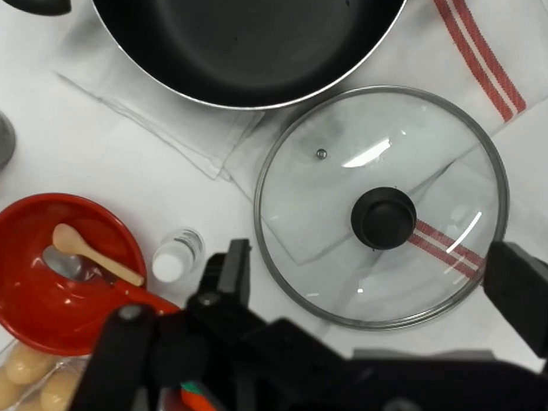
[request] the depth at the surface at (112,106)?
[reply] 451 mm.
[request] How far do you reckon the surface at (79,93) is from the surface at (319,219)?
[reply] approx 280 mm
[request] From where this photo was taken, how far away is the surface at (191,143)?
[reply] Approximately 447 mm.
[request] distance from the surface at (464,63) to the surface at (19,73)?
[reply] It comes to 446 mm.
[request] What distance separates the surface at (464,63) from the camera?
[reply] Depth: 416 mm.
